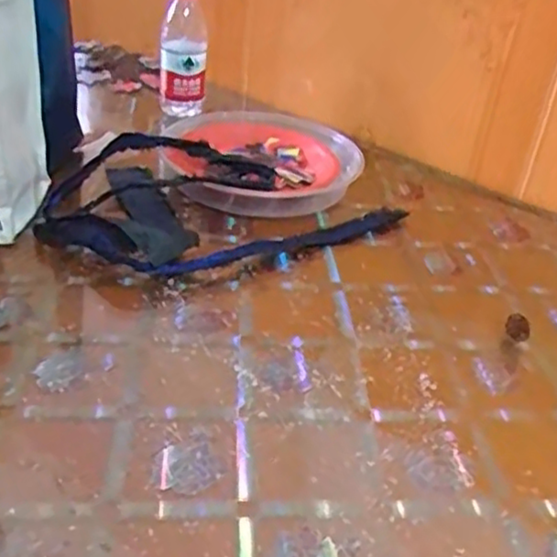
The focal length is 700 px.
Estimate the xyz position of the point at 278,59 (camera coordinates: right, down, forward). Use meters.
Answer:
(0.001, -0.347, 1.099)

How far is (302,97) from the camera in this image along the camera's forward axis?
3.741 feet

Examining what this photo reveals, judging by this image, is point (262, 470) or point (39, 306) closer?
point (262, 470)

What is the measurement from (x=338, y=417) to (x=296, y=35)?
0.745 metres

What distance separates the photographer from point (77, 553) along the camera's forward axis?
1.266 feet

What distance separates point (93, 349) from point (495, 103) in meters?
0.557

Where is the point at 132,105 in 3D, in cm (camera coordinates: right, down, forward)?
(-21.1, -24.9, 99.4)

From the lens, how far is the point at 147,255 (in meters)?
0.625

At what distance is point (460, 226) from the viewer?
2.520 feet

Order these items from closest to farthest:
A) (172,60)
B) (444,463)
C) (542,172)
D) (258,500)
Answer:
(258,500), (444,463), (542,172), (172,60)

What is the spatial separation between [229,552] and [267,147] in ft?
1.798

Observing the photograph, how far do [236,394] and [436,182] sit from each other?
18.31 inches

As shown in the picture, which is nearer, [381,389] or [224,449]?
[224,449]

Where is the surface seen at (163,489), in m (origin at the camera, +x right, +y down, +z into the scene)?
(-0.071, 0.131, 0.430)

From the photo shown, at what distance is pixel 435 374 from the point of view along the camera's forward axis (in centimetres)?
55.4

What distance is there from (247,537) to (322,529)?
4.6cm

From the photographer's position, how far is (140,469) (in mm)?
438

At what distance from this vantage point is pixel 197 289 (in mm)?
616

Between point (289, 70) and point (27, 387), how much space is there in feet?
2.529

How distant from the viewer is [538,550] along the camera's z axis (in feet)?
1.395

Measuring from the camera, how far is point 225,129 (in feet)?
2.718

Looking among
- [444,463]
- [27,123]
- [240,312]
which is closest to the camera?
[444,463]
